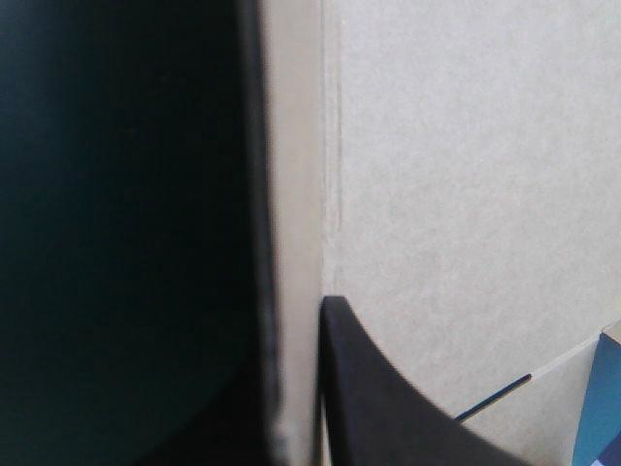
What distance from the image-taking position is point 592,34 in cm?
18.4

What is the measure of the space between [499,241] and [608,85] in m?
0.08

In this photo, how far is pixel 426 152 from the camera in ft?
0.51

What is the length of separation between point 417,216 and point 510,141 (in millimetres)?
48

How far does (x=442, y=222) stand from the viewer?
0.17 m

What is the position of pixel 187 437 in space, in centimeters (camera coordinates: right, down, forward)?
(-1.6, 3.1, 6.5)

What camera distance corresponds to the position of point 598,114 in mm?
201

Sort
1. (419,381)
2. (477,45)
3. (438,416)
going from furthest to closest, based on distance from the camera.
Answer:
(419,381)
(477,45)
(438,416)

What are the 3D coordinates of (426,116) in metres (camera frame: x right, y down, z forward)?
(0.038, -0.030, 0.153)

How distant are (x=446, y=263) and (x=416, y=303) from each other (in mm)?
19

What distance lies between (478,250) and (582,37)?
0.09 m

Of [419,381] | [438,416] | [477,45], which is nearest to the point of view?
[438,416]

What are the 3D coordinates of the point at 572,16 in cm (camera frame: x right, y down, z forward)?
(9.7, -7.0, 17.6)

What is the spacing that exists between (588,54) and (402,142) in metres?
0.09

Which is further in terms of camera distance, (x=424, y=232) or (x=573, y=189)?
(x=573, y=189)

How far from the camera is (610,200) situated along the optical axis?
0.23 meters

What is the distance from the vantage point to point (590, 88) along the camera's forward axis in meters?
0.19

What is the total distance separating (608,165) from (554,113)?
0.173ft

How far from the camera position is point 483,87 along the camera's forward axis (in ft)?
0.53

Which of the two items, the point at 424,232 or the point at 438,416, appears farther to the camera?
the point at 424,232

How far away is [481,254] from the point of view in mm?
187

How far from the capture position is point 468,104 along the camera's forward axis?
0.16 metres

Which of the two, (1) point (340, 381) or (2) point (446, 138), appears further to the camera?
(2) point (446, 138)
